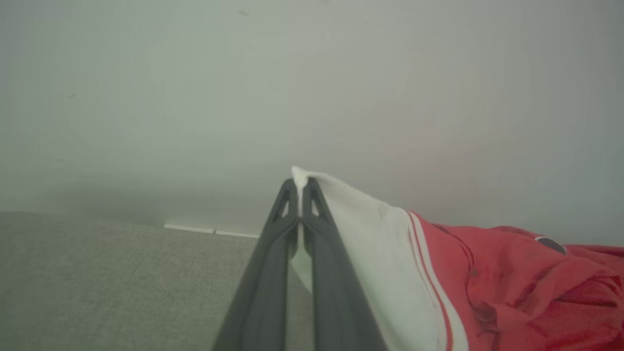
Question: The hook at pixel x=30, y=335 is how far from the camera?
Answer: I can't answer that: there isn't a hook in the photo.

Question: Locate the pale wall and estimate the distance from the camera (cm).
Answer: x=312, y=73, 26.8 centimeters

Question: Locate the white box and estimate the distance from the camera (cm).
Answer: There isn't a white box in this view.

